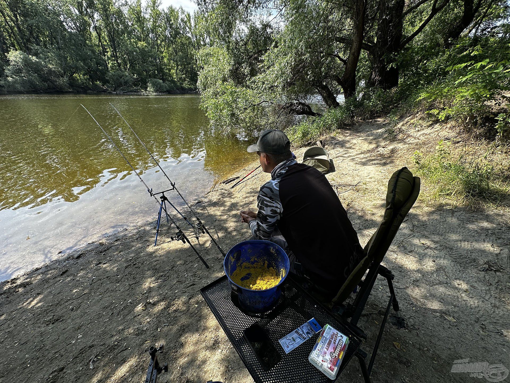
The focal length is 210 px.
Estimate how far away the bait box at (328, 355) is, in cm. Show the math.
Endpoints: (340, 332), (320, 371)
Physical size ≈ 26.6 cm
Apparent size = sqrt((340 - 320)^2 + (371 - 332)^2) = 44 px
Distance = focal length * physical size / apparent size = 210 * 26.6 / 44 = 127.0 cm
